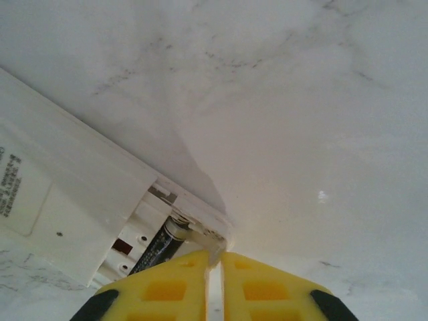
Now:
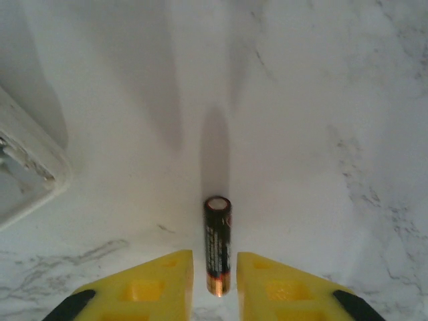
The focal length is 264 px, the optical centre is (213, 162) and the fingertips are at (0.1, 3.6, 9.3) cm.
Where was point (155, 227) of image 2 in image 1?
[319, 264]
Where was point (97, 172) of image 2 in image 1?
[253, 225]
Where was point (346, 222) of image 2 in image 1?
out of view
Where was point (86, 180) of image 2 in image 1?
[246, 233]
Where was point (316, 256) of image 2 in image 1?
out of view
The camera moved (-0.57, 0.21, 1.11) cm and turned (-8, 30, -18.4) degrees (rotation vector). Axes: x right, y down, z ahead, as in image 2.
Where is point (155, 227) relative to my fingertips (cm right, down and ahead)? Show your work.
Same point in image 1: (319, 264)
Lens distortion: small
With the camera's turn undone = (319, 264) rotated by (8, -30, 18.4) degrees = (147, 225)
Parallax in x = 147 - 155 = -8 px, too small to triangulate
Estimated depth ≈ 9.8 cm
Right of the camera = (x - centre x) · depth / focal length = (155 - 213) · 9.8 / 264 = -2.2 cm
Down from the camera = (y - centre y) · depth / focal length = (227 - 162) · 9.8 / 264 = 2.4 cm
From the fingertips = (right, down, depth) - fingertips = (-2.2, 2.4, 9.8) - (0.1, 3.6, 9.3) = (-2.3, -1.2, 0.5) cm
Between the fingers? maybe
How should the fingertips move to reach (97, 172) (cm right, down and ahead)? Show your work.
Same point in image 1: (253, 225)
Lens distortion: small
With the camera's turn undone = (253, 225) rotated by (8, -30, 18.4) degrees = (95, 177)
Parallax in y = 177 - 172 = 5 px, too small to triangulate
Estimated depth ≈ 8.4 cm
Right of the camera = (x - centre x) · depth / focal length = (97 - 213) · 8.4 / 264 = -3.7 cm
Down from the camera = (y - centre y) · depth / focal length = (172 - 162) · 8.4 / 264 = 0.3 cm
From the fingertips = (right, down, depth) - fingertips = (-3.7, 0.3, 8.4) - (0.1, 3.6, 9.3) = (-3.8, -3.3, -0.9) cm
Between the fingers? no
